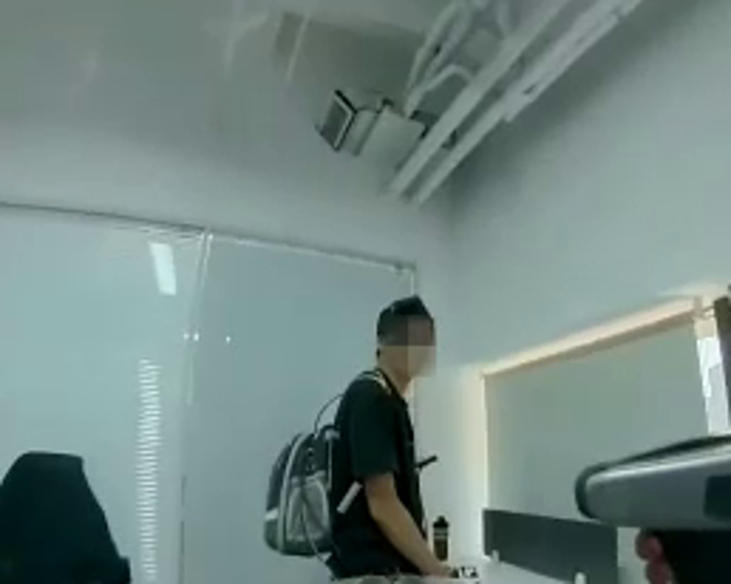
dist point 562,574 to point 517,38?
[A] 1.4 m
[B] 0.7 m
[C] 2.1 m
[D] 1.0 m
[C] 2.1 m
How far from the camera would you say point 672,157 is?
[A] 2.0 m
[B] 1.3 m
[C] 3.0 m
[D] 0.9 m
[B] 1.3 m
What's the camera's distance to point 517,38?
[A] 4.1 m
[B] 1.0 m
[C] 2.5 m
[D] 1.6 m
[D] 1.6 m
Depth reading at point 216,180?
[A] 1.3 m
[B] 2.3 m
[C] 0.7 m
[B] 2.3 m
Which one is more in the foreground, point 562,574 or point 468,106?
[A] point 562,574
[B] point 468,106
[A] point 562,574
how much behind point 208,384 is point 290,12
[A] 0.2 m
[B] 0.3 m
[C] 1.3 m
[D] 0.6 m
[D] 0.6 m
